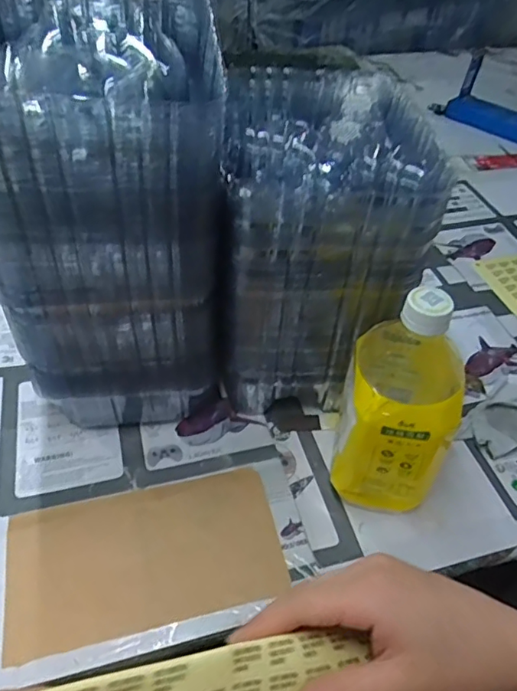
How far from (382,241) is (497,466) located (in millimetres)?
262

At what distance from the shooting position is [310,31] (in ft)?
3.883

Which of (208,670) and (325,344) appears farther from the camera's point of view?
(325,344)

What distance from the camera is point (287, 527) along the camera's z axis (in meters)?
0.446

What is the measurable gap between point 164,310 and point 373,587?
0.768 ft

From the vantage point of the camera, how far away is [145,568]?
16.29 inches

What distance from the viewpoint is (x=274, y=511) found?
45.3 cm

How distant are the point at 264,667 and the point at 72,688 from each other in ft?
0.303

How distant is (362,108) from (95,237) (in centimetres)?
23.6

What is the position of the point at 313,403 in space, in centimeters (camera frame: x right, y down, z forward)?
(5.5, 5.8, 53.3)

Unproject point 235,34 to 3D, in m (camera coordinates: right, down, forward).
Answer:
(-0.061, -0.835, 1.437)

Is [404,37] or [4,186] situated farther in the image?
[404,37]

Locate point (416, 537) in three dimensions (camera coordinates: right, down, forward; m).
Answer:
(0.132, 0.160, 0.446)

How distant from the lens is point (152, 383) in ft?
1.481

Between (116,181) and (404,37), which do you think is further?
(404,37)

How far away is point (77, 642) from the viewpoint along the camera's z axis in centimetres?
37.7

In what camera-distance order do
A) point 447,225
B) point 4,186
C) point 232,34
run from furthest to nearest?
point 232,34
point 447,225
point 4,186

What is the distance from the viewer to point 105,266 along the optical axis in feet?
1.178

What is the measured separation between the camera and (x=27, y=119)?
281 millimetres

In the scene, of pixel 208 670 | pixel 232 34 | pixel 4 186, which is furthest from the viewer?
pixel 232 34

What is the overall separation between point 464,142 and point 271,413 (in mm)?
709

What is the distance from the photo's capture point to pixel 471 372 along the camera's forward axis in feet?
1.899

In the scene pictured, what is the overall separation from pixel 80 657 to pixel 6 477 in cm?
16.4
